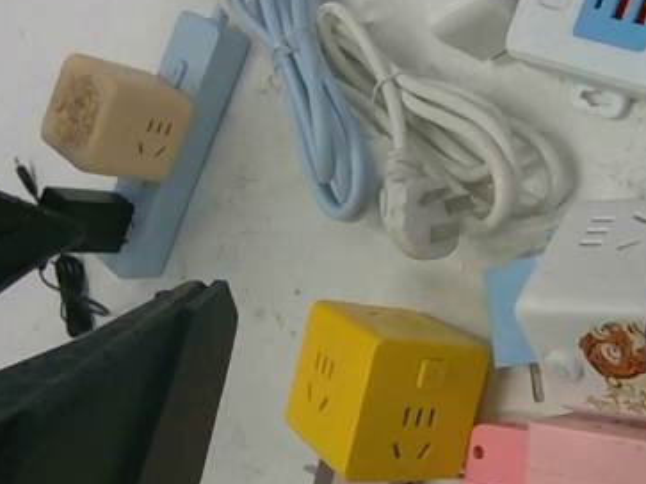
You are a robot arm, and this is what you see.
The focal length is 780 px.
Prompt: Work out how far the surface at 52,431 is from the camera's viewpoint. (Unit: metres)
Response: Somewhere near 0.091 m.

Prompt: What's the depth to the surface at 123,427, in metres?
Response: Roughly 0.109 m.

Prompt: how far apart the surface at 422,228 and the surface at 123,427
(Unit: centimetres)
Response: Close to 22.7 cm.

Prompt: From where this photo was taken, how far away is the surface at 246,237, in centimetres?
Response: Its depth is about 48.0 cm.

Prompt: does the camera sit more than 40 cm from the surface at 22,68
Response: yes

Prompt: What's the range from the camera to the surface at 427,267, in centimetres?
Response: I'd estimate 37.8 cm.

